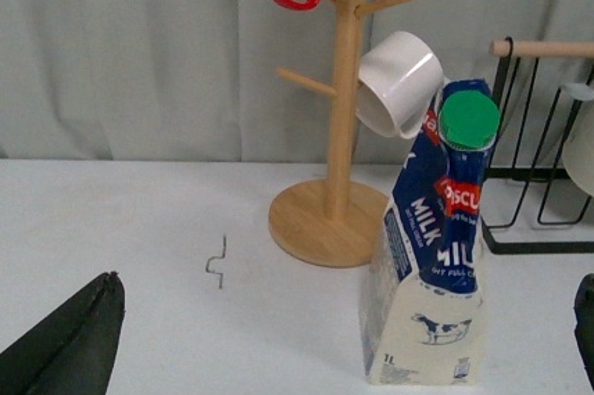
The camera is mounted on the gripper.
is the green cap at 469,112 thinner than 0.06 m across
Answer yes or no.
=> Yes
